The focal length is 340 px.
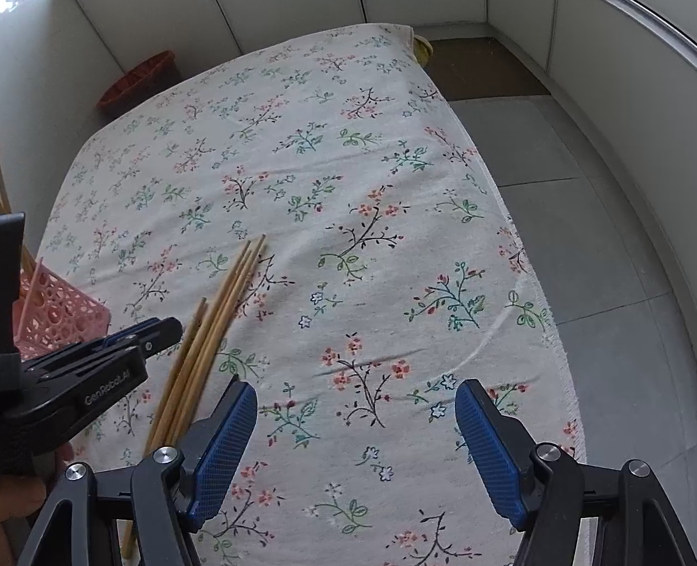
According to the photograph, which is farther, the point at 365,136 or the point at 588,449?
the point at 588,449

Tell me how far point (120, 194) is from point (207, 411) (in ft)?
1.043

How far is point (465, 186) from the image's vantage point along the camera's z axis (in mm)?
244

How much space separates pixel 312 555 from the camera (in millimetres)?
153

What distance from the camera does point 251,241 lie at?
266mm

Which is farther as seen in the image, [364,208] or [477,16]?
[477,16]

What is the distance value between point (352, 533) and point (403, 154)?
27.8 cm

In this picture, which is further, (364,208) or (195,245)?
(195,245)

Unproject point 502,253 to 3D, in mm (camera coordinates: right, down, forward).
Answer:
(104, -21, 214)

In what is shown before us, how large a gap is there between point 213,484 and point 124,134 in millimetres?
570

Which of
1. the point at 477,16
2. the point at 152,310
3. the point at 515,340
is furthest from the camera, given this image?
the point at 477,16

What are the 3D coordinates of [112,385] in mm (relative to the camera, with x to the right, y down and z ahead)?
(-104, 43, 118)

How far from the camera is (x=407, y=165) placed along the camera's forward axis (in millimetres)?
260

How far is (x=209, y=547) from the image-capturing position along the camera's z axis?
0.536 ft

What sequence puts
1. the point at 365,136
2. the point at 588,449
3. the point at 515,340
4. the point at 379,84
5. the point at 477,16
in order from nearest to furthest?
the point at 515,340 → the point at 365,136 → the point at 379,84 → the point at 588,449 → the point at 477,16

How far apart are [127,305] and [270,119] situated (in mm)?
243

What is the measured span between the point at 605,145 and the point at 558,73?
0.216 metres

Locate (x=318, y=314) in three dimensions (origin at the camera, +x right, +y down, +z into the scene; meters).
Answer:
(-0.020, 0.020, 0.223)

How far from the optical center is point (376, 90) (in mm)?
320

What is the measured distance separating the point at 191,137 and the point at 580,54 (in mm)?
751

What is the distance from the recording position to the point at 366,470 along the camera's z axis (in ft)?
0.564

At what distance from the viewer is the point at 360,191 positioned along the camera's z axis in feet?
0.858

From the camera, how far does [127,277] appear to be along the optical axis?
0.289 m
